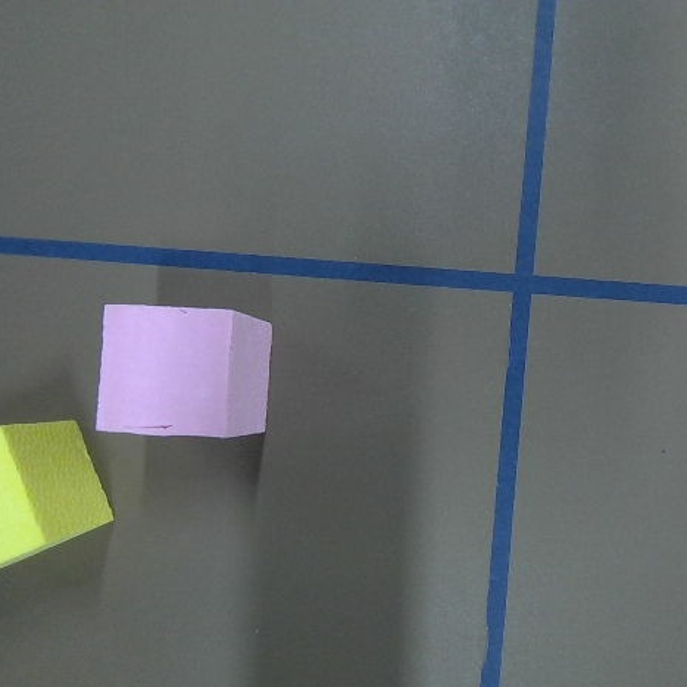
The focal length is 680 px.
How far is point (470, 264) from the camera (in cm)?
37.3
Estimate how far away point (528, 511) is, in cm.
36.6
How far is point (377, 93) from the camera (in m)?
0.380
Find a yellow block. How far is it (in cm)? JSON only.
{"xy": [25, 493], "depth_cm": 32.0}
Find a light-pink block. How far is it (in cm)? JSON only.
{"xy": [181, 372], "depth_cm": 31.6}
